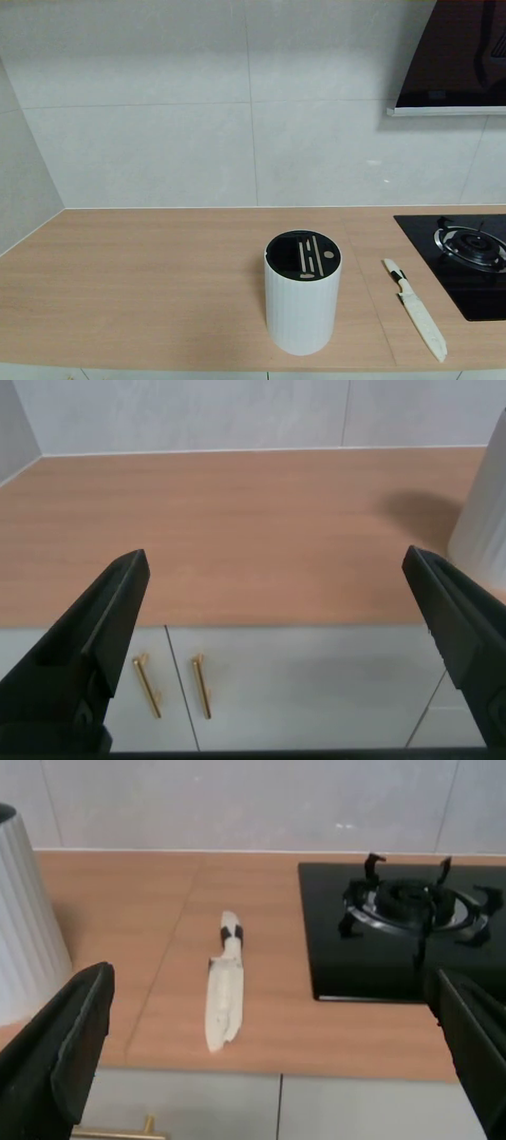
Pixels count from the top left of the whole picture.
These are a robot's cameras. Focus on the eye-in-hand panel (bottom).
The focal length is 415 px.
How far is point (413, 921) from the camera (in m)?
0.584
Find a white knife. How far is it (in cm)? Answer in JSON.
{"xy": [224, 994], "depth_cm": 45.2}
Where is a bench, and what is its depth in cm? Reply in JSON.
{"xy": [132, 1019], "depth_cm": 44.0}
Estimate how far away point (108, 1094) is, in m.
0.468
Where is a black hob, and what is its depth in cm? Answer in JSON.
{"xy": [446, 937], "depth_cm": 56.8}
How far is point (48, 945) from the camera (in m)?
0.458
